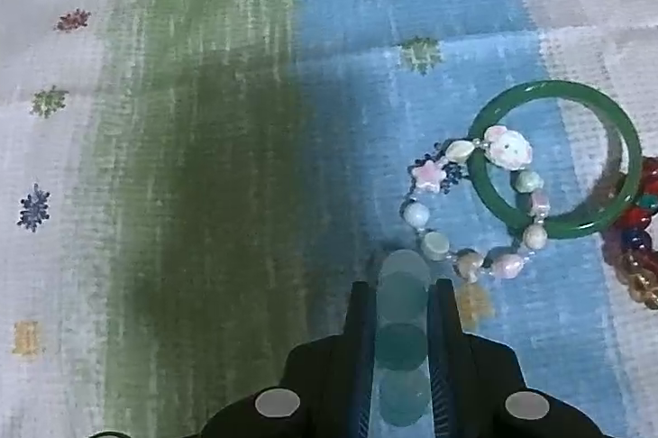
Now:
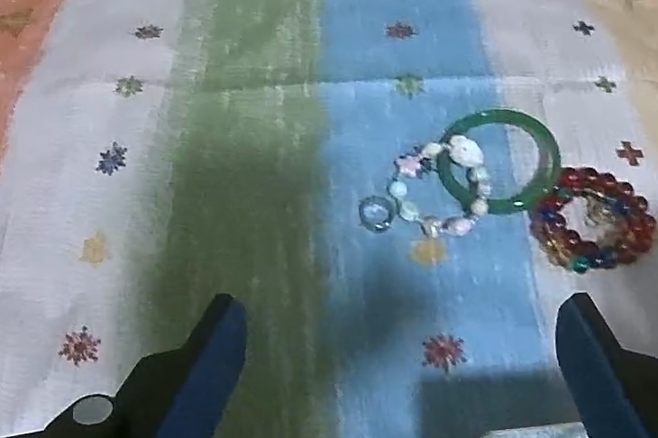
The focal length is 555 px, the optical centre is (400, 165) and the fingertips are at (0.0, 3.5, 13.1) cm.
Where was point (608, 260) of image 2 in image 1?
out of view
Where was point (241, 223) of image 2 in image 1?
[204, 289]
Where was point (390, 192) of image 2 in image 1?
[406, 219]
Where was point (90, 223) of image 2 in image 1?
[18, 300]
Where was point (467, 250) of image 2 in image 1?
[520, 298]
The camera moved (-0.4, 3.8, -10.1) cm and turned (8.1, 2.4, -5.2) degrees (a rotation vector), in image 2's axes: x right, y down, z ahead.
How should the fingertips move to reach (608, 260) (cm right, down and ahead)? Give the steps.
Same point in image 1: out of view, so can't triangulate
Estimated depth ≈ 30.3 cm
Right of the camera ≈ 12.1 cm
Down from the camera ≈ 5.5 cm
Offset = (right, down, depth) − fingertips = (12.1, 5.5, 30.3) − (0.0, 3.5, 13.1) = (12.1, 2.0, 17.2) cm
Between the fingers? no
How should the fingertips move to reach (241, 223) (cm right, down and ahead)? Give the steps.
Same point in image 1: (204, 289)
Lens distortion: significant, but it mostly cancels in the depth
Corrected for the turn = (204, 289) rotated by (-8.1, -2.4, 5.2) degrees = (154, 357)
Parallax in y = 357 − 223 = 134 px
Pixels from centre = 357 − 165 = 192 px
Depth = (focal length × move down − pixels from centre × move ahead) ÷ parallax = (555 × 3.8 − 192 × (-10.1)) ÷ 134 = (2109 − (-1939.2)) ÷ 134 = 4048.2 ÷ 134 = 30.2 cm
Right of the camera ≈ -8.9 cm
Down from the camera ≈ 3.3 cm
Offset = (right, down, depth) − fingertips = (-8.9, 3.3, 30.2) − (0.0, 3.5, 13.1) = (-8.9, -0.2, 17.1) cm
Between the fingers? no
